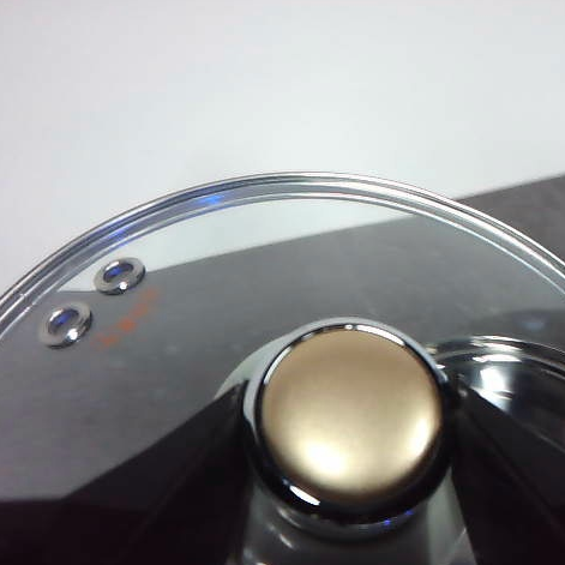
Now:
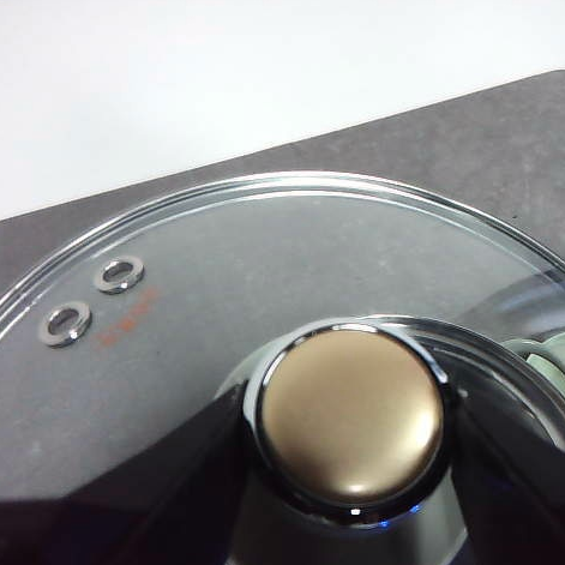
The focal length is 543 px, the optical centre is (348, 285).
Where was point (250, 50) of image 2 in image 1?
[390, 127]
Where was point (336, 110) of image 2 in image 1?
[458, 178]
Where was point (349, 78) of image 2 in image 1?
[472, 151]
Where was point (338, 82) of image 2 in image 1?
[462, 154]
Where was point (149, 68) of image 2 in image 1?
[309, 140]
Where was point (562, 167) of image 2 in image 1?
out of view
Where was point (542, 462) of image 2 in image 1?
on the gripper
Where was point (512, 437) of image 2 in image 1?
on the gripper
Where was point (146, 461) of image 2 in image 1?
on the gripper
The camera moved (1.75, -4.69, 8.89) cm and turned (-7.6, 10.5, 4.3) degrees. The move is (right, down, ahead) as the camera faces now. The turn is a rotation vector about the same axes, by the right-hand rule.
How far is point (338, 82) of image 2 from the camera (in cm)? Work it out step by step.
In image 1: (462, 154)
Lens distortion: small
With the camera's turn undone = (462, 154) rotated by (7.6, -10.5, -4.3) degrees = (350, 73)
Disparity in x = 350 - 338 = 12 px
Pixels from centre = 350 - 348 = 2 px
Depth = (focal length * move right - pixels from centre * move ahead) / disparity = (543 * 1.75 - 2 * 8.89) / 12 = (950.25 - 17.78) / 12 = 932.47 / 12 = 77.7 cm
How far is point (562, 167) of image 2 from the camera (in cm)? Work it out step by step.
In image 1: out of view, so can't triangulate
Depth: about 77.7 cm
